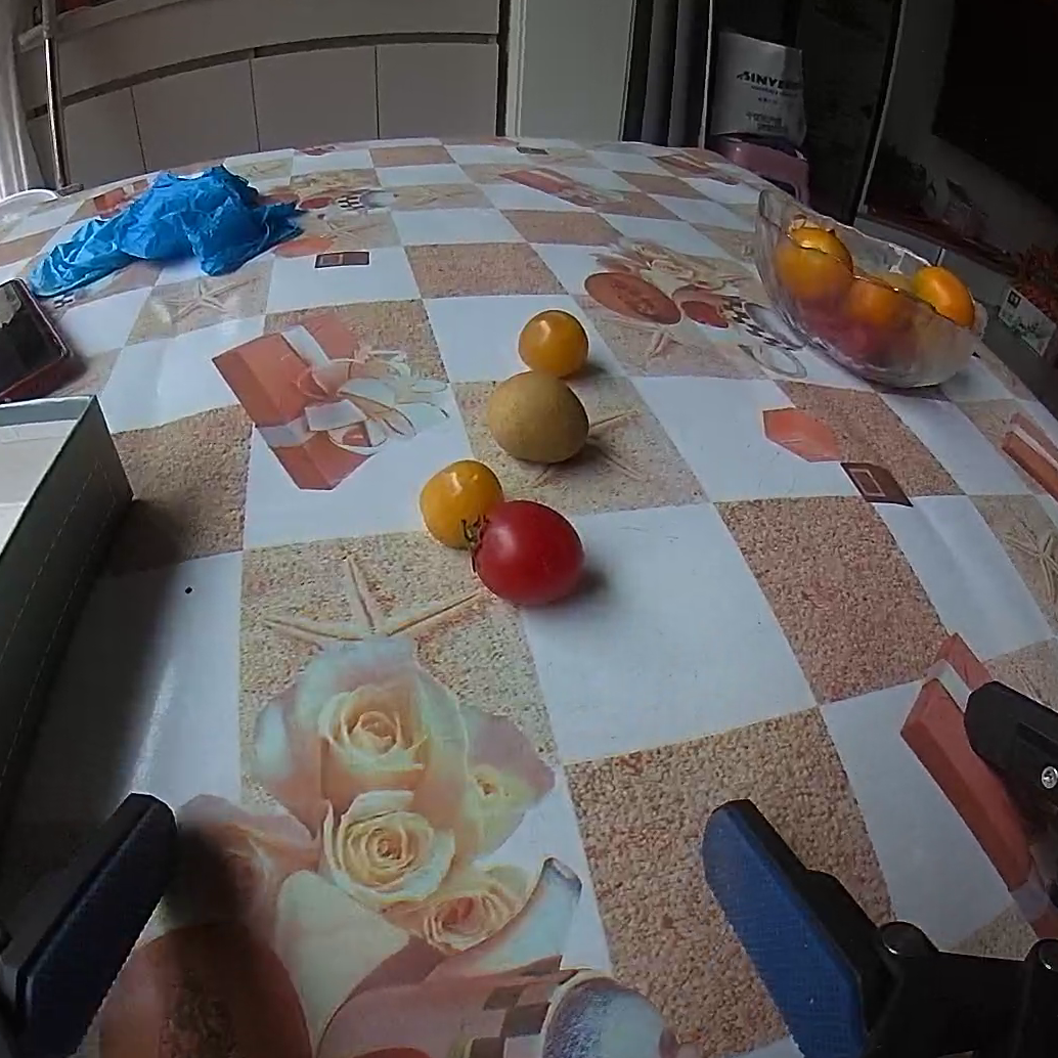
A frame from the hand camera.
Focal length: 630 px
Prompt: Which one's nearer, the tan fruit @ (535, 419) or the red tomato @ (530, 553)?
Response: the red tomato

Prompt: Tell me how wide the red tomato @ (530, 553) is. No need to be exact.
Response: 2 cm

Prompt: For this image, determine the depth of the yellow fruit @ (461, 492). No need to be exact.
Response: 14 cm

